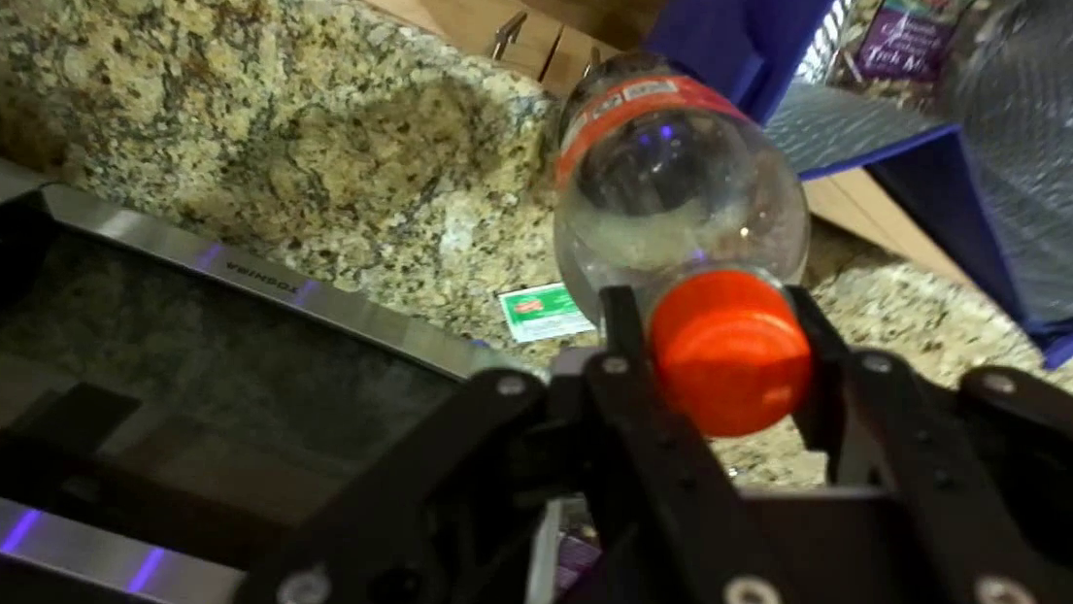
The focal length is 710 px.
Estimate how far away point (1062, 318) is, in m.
0.418
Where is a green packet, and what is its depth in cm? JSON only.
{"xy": [539, 308], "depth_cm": 54.5}
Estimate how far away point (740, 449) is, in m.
0.599
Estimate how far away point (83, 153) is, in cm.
50.4
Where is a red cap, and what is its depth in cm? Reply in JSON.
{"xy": [728, 342], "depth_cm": 13.5}
